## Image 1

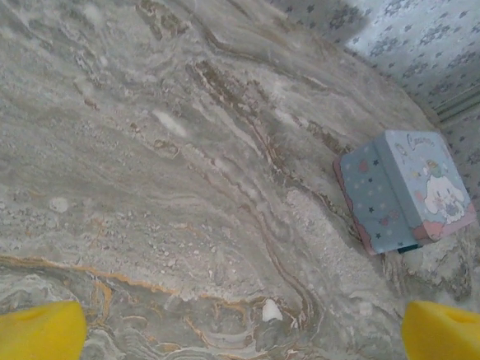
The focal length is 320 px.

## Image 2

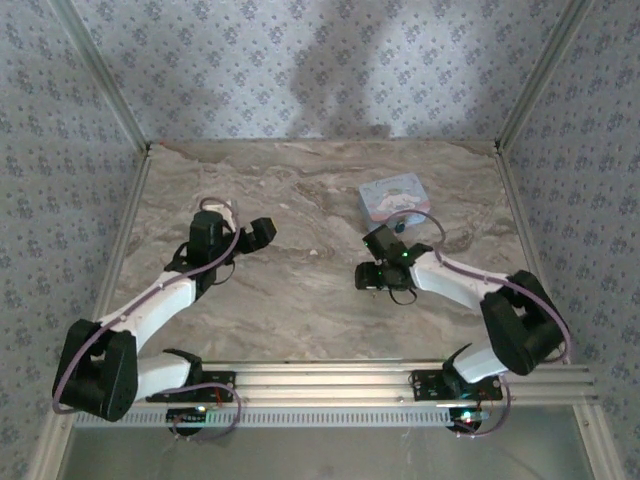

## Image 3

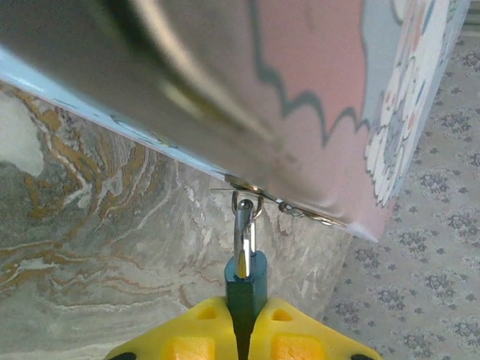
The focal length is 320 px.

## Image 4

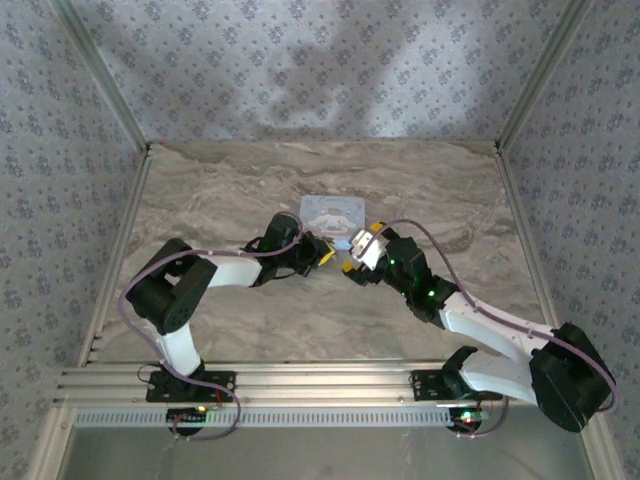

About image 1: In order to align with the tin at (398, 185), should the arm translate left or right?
In the photo, the tin at (398, 185) is found to the right of the gripper.
